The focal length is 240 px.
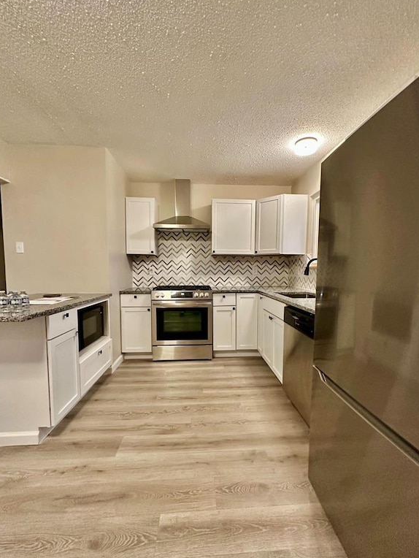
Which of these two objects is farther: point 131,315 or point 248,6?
point 131,315

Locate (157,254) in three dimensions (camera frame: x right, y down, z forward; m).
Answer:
(-0.77, -0.35, 3.69)

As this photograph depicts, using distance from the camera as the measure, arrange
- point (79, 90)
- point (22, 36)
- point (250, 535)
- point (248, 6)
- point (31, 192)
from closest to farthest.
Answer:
1. point (250, 535)
2. point (248, 6)
3. point (22, 36)
4. point (79, 90)
5. point (31, 192)

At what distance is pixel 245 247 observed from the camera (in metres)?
3.54

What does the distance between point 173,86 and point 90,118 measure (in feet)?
2.87

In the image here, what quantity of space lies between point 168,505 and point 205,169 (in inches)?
130

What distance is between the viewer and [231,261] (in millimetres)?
3866

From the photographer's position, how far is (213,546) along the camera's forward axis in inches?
38.6

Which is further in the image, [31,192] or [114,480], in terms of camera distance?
[31,192]

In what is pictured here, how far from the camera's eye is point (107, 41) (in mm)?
1457

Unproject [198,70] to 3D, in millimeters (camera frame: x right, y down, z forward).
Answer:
(-63, -1314, 1623)

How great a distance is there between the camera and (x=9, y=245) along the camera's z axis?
2.73 metres

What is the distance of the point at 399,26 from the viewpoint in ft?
4.25

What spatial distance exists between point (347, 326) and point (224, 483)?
1.11 meters

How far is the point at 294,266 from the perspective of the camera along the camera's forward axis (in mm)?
3676

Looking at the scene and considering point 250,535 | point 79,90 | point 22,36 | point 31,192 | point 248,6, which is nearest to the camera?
point 250,535

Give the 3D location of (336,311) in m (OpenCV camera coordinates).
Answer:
(0.54, 0.14, 1.03)

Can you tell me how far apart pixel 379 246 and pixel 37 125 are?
9.50 ft

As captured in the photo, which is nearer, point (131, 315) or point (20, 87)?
point (20, 87)

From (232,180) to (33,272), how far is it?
9.26ft

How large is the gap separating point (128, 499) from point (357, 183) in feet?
5.90

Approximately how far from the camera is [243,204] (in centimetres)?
350

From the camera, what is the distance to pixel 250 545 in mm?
983
